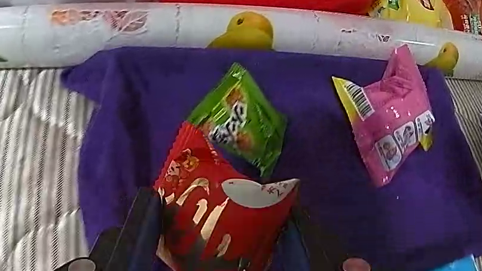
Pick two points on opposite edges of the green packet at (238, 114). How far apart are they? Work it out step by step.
Physical size ≈ 6.8 cm
Opposite edges: (211, 90), (280, 152)
Apparent size = √((280 − 211)² + (152 − 90)²) = 93 px
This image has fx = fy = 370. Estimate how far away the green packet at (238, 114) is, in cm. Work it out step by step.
Distance = focal length × physical size ÷ apparent size = 370 × 6.8 ÷ 93 = 27.1 cm
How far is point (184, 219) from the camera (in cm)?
10.3
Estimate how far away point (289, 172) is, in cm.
28.4
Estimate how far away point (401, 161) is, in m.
0.294
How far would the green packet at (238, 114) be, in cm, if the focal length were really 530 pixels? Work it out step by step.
Distance = focal length × physical size ÷ apparent size = 530 × 6.8 ÷ 93 = 38.8 cm
